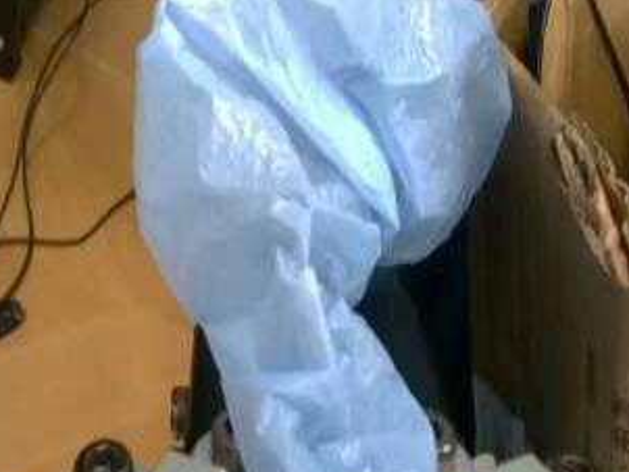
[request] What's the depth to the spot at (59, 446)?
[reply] 838 millimeters
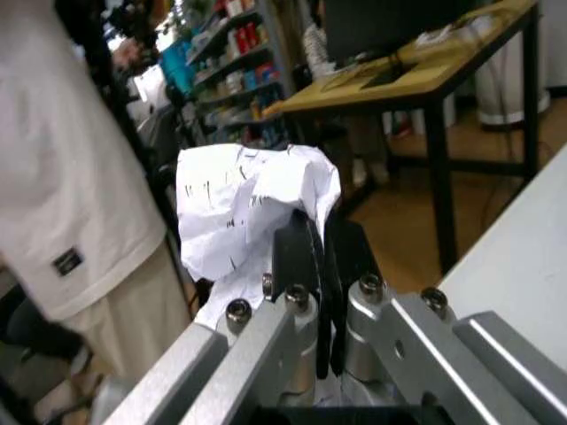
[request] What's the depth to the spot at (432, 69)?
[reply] 967 millimeters
